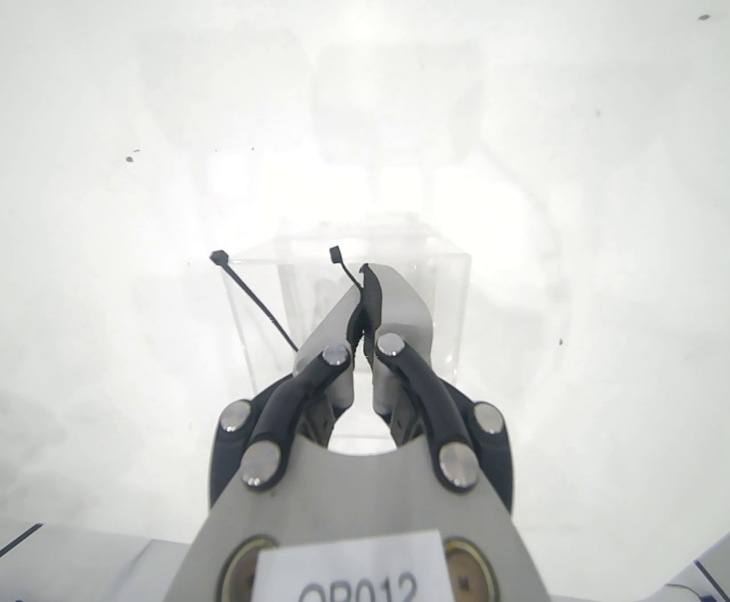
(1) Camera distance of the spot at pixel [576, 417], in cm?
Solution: 15.6cm.
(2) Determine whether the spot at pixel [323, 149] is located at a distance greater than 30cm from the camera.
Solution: No.
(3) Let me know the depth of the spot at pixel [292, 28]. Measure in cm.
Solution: 9.6cm.
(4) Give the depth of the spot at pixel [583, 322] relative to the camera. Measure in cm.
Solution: 13.3cm.
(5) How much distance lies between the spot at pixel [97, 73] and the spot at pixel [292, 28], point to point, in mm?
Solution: 86mm.
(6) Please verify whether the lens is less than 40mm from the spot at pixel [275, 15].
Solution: No.
